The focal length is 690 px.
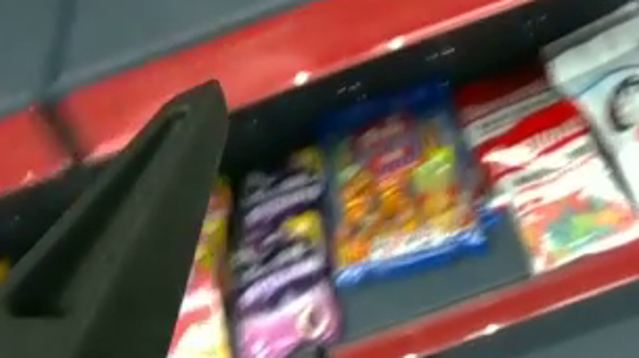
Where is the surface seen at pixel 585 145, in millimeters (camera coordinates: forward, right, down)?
(685, 276, -34)

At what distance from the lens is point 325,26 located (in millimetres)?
391

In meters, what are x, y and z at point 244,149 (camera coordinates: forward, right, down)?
(0.898, -0.091, -0.037)

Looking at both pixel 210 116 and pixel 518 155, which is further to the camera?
pixel 518 155

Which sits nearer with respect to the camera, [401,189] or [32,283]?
[32,283]

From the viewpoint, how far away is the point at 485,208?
0.73 metres

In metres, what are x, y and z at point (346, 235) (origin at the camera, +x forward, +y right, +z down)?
(0.760, 0.032, 0.061)

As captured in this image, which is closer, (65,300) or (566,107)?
(65,300)

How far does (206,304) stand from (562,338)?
1.812 feet

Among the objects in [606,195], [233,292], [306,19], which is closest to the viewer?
[306,19]

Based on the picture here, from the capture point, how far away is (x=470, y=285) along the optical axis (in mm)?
700

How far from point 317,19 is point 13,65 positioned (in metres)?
0.20

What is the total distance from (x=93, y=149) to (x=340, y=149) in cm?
41.5

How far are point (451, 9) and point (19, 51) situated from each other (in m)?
0.28

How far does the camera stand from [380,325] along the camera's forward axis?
2.360 ft

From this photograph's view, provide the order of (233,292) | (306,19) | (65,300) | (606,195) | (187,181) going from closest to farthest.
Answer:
(65,300) → (187,181) → (306,19) → (606,195) → (233,292)

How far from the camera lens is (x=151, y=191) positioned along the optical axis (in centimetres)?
10.3

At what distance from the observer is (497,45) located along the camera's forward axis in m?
0.82

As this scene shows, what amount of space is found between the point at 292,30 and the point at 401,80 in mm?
468

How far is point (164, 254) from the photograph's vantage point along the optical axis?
0.10 m

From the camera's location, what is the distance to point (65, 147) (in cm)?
44.1

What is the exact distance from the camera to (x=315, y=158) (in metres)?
0.85

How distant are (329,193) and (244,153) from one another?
0.16 meters
